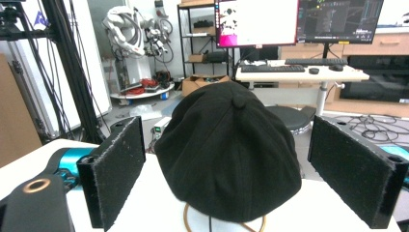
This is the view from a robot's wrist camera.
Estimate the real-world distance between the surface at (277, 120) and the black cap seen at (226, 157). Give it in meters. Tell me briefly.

About 0.1 m, straight-line.

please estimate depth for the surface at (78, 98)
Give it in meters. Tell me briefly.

About 1.4 m.

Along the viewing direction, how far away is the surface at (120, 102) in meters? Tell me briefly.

Estimated at 2.9 m.

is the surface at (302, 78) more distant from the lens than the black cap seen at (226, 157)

yes

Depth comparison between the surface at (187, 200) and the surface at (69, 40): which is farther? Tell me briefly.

Farther: the surface at (69, 40)

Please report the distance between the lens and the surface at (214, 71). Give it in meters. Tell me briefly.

About 3.3 m.

